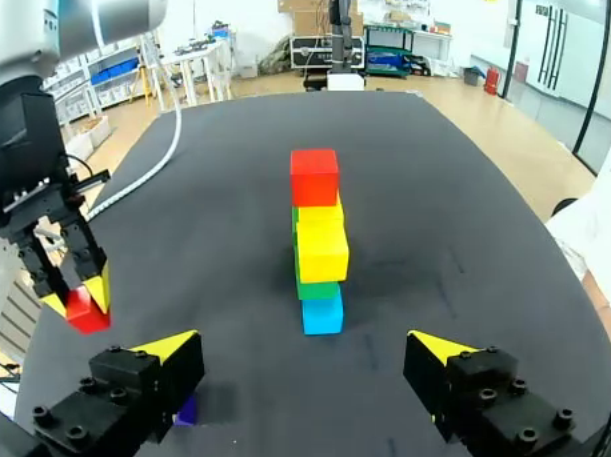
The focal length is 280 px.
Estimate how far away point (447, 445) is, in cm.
14.7
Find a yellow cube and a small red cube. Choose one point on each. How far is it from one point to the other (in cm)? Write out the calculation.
Yellow cube: pixel (322, 240), depth ≈ 17.5 cm
Small red cube: pixel (84, 313), depth ≈ 16.0 cm
Difference in the image plane ≈ 19.3 cm
Depth difference = 17.5 - 16.0 = 1.5 cm
Straight-line distance = √(difference in the image plane² + depth difference²) = √(19.3² + 1.5²) = 19.4 cm
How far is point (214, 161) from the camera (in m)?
0.411
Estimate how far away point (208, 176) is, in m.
0.384
